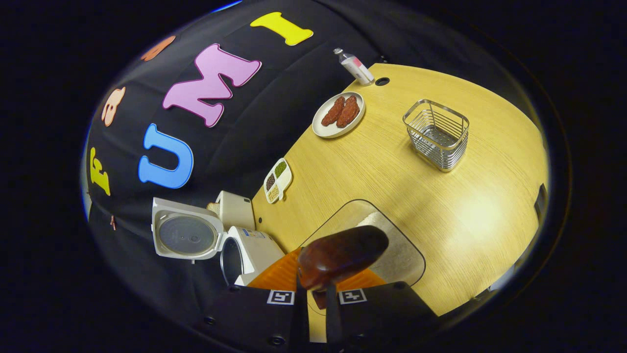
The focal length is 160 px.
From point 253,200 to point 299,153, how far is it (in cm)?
35.5

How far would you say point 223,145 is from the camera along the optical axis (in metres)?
0.577

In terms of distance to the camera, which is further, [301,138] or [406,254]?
[301,138]

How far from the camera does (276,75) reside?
0.489 meters

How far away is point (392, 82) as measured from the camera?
0.355 metres

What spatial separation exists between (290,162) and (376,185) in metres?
0.356

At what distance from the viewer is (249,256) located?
0.917ft

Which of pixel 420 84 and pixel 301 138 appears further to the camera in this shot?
pixel 301 138

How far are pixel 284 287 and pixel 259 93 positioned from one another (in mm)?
674

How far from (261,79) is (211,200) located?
69.3 cm

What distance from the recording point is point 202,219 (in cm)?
33.7

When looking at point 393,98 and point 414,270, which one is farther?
point 393,98

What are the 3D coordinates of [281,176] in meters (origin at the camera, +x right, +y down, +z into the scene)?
(-0.116, -0.017, 0.557)

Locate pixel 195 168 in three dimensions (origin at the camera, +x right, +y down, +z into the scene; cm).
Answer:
(-54.5, -6.2, 56.8)

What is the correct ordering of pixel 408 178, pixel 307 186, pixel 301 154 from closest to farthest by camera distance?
pixel 408 178 < pixel 307 186 < pixel 301 154

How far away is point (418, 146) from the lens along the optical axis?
0.763 feet

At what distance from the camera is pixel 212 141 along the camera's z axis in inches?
21.43

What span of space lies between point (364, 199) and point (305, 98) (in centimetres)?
55.4

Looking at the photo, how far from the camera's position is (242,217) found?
564 mm

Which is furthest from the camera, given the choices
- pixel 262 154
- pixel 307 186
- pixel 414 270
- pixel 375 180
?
pixel 262 154

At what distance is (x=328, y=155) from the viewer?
447mm

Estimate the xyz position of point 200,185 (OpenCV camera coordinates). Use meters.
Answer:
(-0.556, 0.026, 0.620)

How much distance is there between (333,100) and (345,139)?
21.1 centimetres
